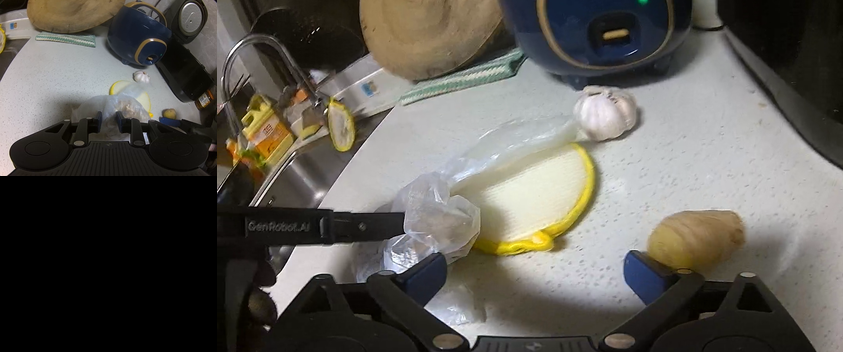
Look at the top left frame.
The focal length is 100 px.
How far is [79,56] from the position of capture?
0.292 m

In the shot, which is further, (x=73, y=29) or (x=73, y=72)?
(x=73, y=29)

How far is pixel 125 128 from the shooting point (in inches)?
3.98

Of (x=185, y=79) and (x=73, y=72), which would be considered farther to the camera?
(x=185, y=79)

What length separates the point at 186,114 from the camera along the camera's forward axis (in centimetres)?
31.2

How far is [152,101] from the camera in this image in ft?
0.918

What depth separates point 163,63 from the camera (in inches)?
15.38

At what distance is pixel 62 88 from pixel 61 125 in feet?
0.449

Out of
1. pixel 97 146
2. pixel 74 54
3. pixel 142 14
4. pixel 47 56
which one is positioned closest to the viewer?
pixel 97 146

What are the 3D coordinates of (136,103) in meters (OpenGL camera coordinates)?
(0.047, -0.025, -0.167)

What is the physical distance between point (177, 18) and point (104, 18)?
352 millimetres

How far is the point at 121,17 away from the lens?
253mm

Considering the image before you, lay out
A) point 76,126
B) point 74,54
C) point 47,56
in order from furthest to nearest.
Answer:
point 74,54
point 47,56
point 76,126

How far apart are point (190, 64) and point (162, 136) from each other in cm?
35.8

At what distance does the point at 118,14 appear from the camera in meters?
0.263

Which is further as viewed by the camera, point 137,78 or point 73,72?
point 137,78

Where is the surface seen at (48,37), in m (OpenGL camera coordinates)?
(-0.214, 0.186, -0.280)

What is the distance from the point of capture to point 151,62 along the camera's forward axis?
0.317m

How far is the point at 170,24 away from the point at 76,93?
49.4 cm

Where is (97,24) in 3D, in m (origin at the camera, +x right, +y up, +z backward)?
(-0.041, 0.242, -0.325)

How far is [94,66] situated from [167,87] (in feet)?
1.002

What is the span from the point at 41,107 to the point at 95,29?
16.55 inches

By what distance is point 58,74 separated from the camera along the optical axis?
8.71 inches
